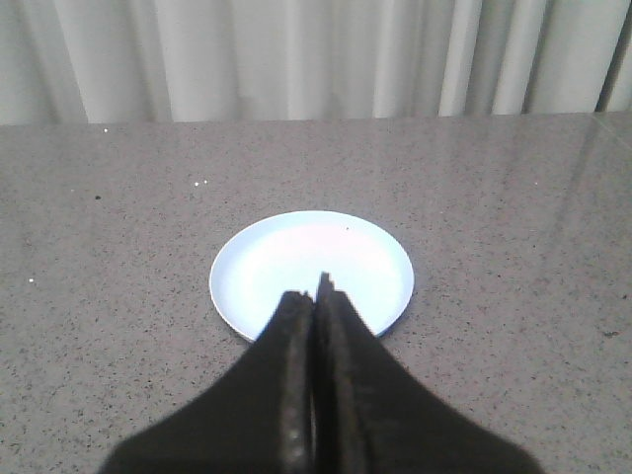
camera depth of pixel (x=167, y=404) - 14.0 inches
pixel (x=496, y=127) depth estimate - 28.1 inches
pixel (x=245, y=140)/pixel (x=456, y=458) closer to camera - pixel (x=456, y=458)
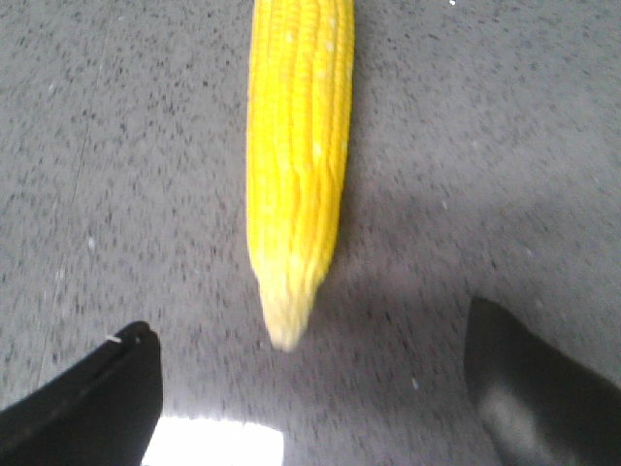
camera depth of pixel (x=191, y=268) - 9.4 inches
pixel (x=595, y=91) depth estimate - 10.4 inches
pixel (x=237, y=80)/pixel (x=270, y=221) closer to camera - pixel (x=270, y=221)
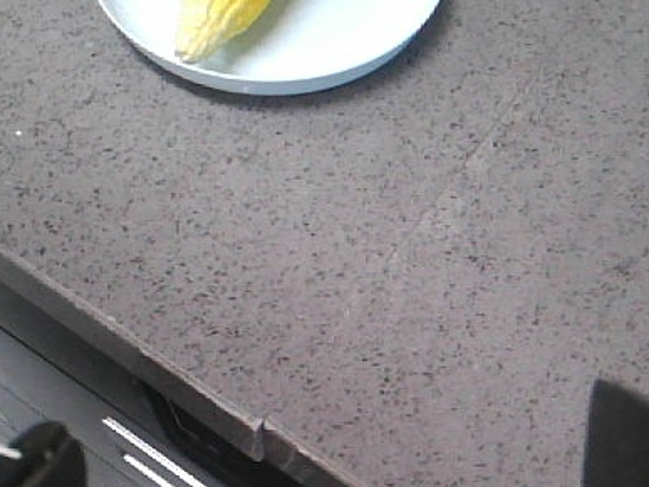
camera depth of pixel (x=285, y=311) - 13.3 inches
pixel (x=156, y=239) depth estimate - 14.0 inches
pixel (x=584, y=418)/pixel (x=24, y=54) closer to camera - pixel (x=584, y=418)
